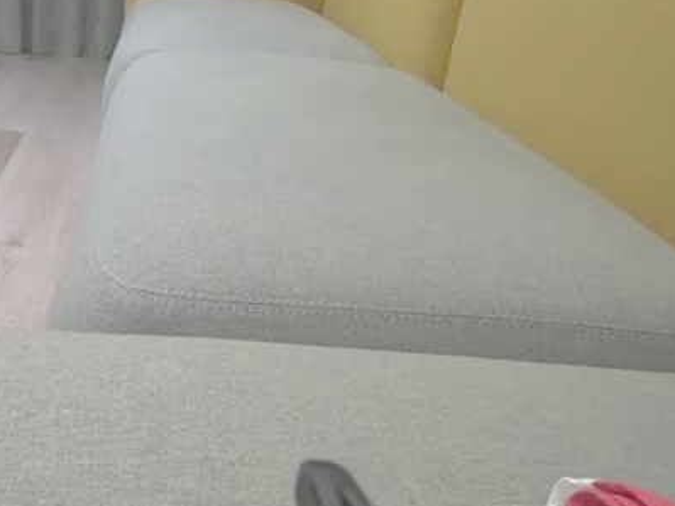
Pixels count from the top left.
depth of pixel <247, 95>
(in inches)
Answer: Maybe 45.6 in.
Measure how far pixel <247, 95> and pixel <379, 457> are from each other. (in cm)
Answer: About 86.8 cm, straight-line.
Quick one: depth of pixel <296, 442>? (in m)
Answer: The camera is 0.356 m from pixel <296, 442>.
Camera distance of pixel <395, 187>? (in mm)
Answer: Somewhere near 814 mm.
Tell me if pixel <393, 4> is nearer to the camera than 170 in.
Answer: Yep
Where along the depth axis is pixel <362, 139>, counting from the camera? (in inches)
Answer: It's about 38.4 in away.
